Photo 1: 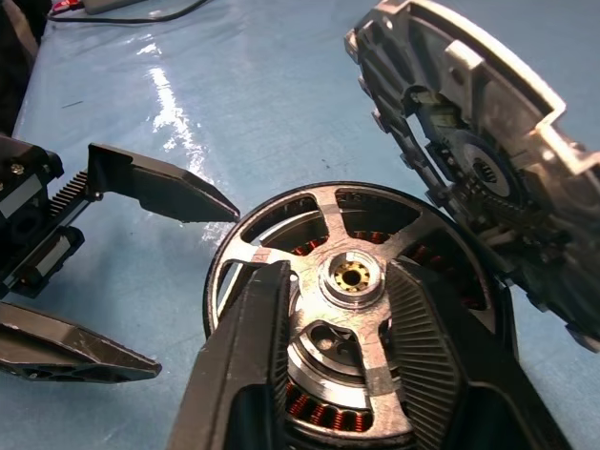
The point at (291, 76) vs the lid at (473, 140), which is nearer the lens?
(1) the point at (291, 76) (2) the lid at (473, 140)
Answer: (2) the lid at (473, 140)
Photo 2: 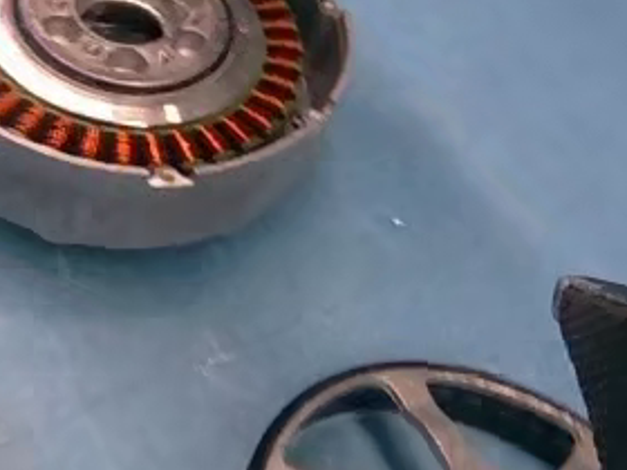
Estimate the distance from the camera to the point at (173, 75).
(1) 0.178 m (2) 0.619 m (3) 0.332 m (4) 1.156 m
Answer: (1) 0.178 m
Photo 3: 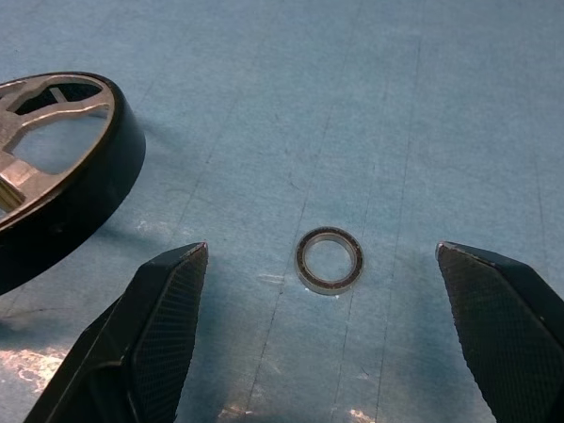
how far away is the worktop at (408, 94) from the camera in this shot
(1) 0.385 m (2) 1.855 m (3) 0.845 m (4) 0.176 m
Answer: (4) 0.176 m
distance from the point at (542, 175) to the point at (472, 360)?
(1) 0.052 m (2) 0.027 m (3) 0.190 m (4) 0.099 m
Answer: (4) 0.099 m
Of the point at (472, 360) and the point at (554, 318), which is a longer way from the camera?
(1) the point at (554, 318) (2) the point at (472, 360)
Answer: (2) the point at (472, 360)
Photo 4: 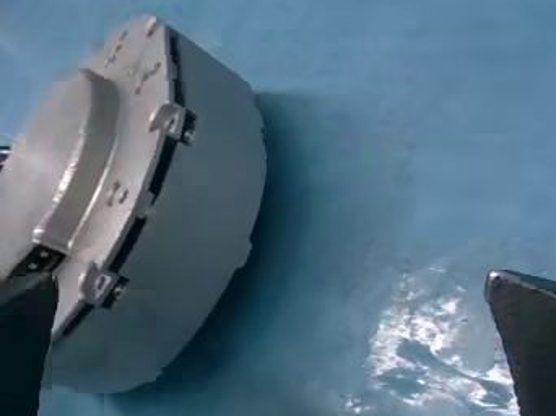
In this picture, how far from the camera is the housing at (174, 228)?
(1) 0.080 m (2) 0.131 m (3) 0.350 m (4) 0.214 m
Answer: (2) 0.131 m
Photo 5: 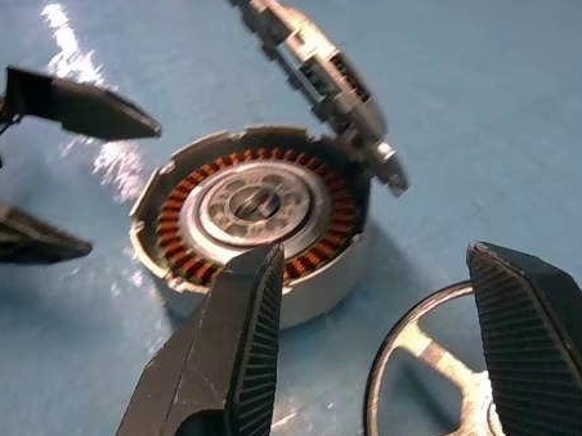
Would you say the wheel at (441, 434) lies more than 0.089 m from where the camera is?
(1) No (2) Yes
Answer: (2) Yes
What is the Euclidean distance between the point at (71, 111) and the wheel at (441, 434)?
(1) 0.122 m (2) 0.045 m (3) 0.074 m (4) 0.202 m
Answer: (4) 0.202 m
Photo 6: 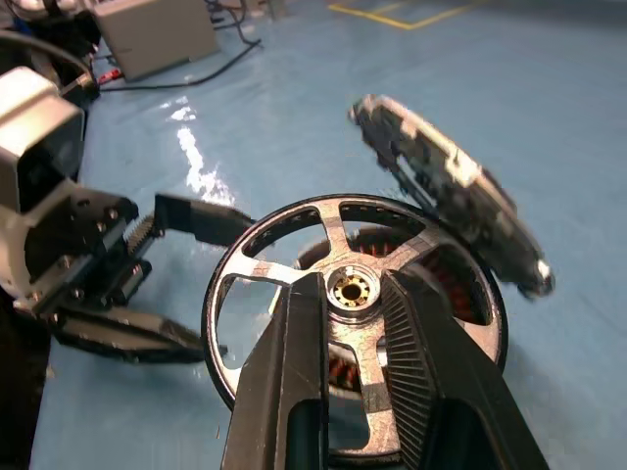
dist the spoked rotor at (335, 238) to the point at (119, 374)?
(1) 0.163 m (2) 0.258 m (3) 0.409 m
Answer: (1) 0.163 m
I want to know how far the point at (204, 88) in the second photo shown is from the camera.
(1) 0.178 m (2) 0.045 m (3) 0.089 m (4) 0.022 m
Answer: (1) 0.178 m
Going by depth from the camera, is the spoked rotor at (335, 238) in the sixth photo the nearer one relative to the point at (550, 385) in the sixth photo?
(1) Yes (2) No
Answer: (1) Yes
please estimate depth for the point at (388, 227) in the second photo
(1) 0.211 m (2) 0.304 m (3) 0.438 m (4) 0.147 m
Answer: (1) 0.211 m
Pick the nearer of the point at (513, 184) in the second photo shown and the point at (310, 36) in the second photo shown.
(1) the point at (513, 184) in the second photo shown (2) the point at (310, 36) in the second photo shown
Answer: (2) the point at (310, 36) in the second photo shown
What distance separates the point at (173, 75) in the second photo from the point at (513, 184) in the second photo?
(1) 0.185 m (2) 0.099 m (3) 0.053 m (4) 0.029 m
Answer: (2) 0.099 m
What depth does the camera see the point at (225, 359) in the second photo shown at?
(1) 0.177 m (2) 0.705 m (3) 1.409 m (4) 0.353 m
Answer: (1) 0.177 m
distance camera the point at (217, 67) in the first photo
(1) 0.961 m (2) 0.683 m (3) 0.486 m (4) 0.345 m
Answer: (4) 0.345 m
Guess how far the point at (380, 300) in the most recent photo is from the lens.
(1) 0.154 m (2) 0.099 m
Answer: (2) 0.099 m
